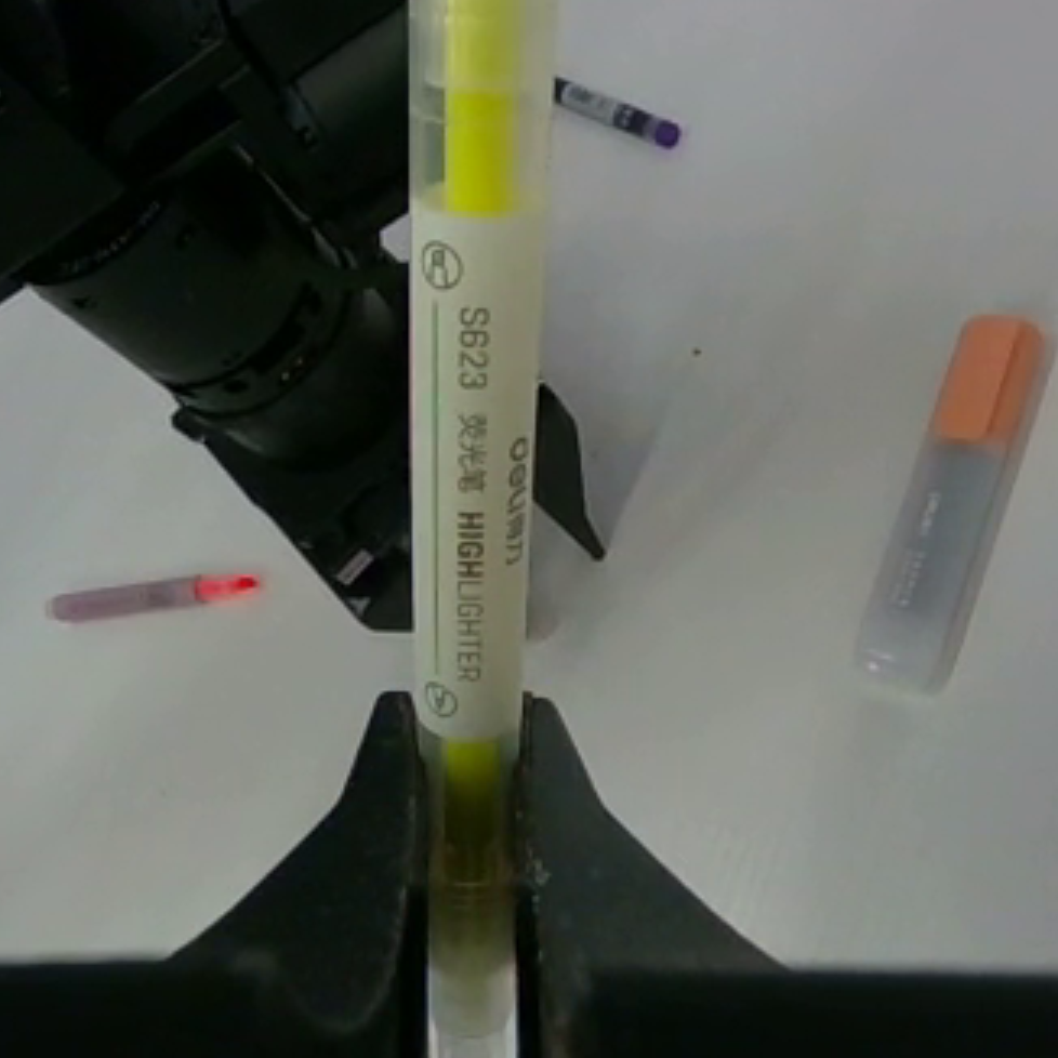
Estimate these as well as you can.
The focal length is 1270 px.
Which way should the camera turn, left or right, for the orange cap seen at (994,371) to leave the frame before whatever is at the centre of the current view does?
Answer:
left
A card covers exactly one half of the image, left or right. Which half must it be if the orange cap seen at (994,371) is hidden?
Answer:
right
